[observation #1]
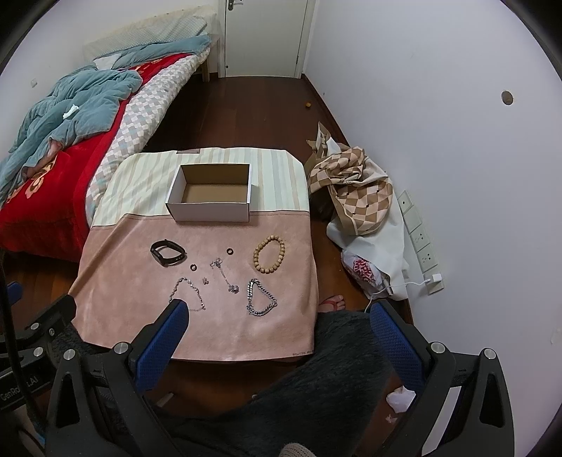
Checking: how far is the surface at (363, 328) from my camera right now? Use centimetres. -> 33.9 centimetres
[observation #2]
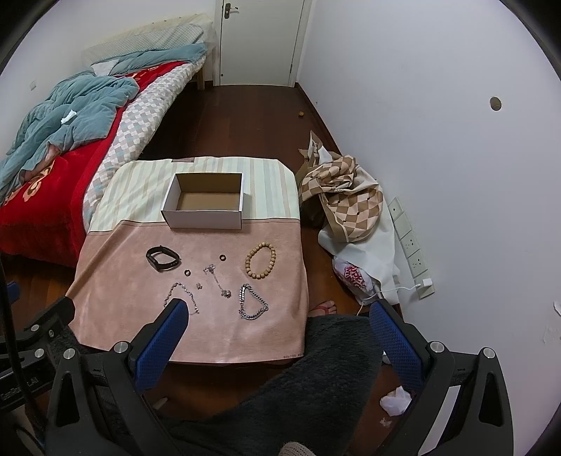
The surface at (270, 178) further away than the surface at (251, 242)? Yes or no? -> yes
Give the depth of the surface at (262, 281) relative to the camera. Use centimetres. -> 45.1 centimetres
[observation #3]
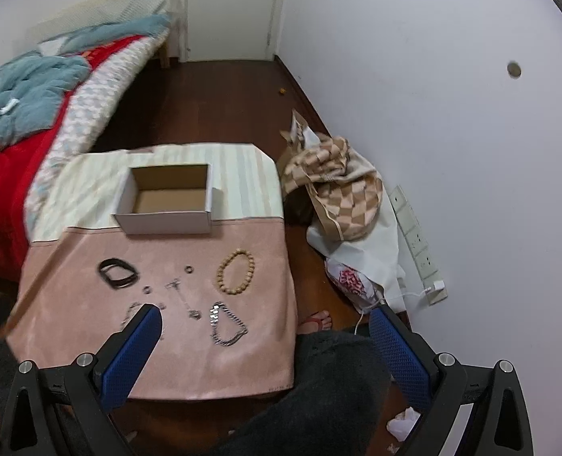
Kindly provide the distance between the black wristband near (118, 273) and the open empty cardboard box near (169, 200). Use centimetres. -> 18.6 centimetres
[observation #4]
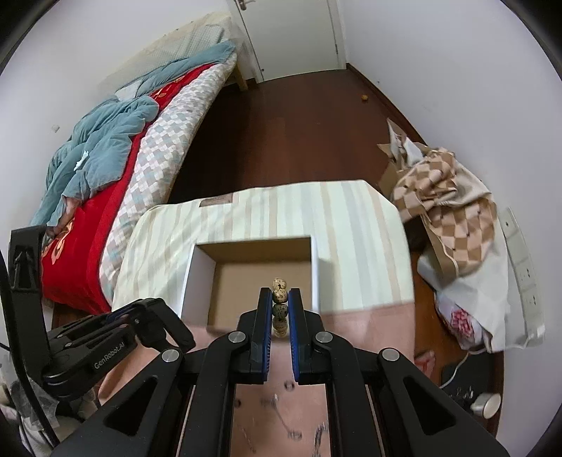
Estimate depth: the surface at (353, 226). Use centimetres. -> 33.8 centimetres
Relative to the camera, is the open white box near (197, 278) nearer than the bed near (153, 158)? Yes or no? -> yes
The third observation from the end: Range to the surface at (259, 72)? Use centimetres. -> 190.0 centimetres
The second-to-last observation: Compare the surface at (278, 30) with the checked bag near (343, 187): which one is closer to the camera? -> the checked bag near (343, 187)
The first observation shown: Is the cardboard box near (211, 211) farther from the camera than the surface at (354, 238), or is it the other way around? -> the surface at (354, 238)
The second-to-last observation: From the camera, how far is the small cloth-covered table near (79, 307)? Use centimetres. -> 32.4 centimetres
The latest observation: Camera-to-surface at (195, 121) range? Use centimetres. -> 77.5 centimetres
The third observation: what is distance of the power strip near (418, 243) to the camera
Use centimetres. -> 77.0 centimetres
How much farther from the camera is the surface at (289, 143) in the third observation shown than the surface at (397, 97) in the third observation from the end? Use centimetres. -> 32.9 centimetres
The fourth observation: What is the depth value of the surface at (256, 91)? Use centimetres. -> 170.1 centimetres
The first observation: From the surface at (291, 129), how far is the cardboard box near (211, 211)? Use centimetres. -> 125.6 centimetres
